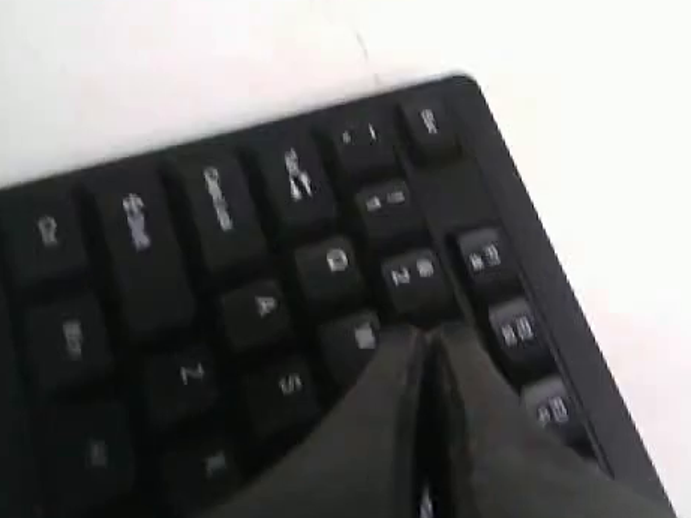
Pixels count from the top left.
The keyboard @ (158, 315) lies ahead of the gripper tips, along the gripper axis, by 0.05 meters.
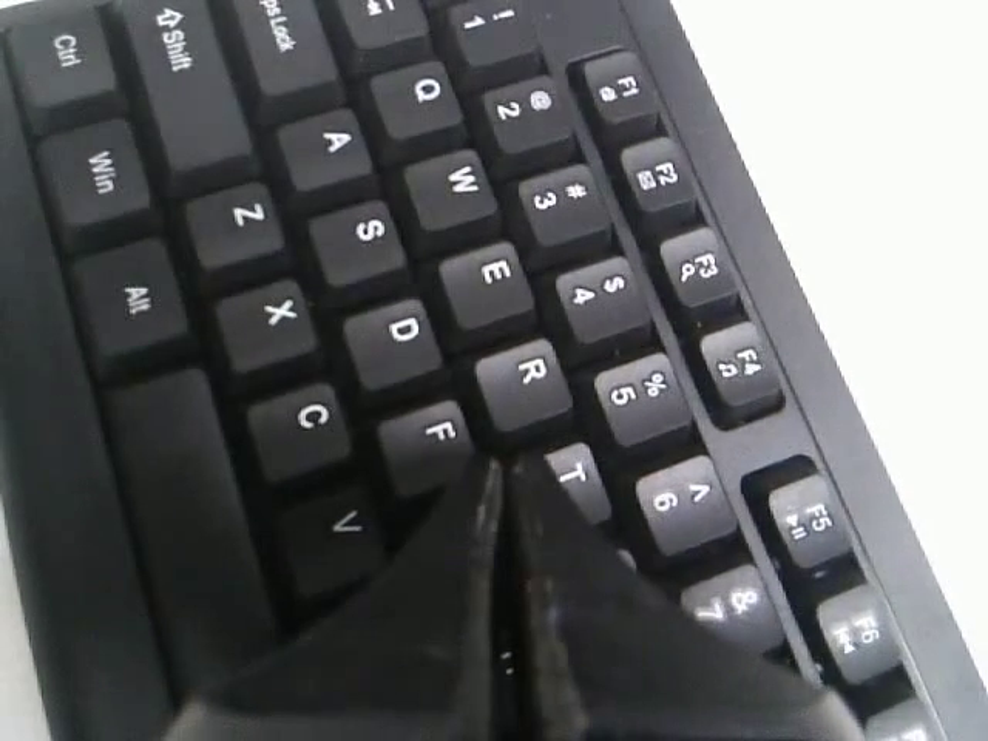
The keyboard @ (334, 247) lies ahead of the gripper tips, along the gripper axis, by 0.03 meters.
